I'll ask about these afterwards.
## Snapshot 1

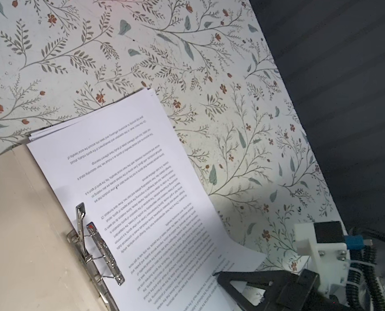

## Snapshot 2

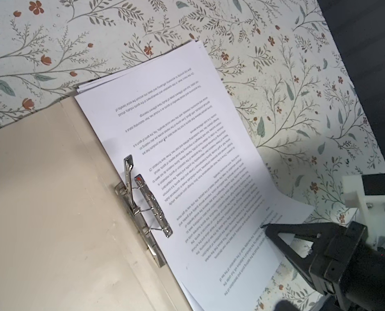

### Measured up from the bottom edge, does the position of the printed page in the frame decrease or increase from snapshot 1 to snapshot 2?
increase

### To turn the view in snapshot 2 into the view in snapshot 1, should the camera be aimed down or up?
up

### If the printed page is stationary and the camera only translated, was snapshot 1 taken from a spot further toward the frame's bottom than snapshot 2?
no

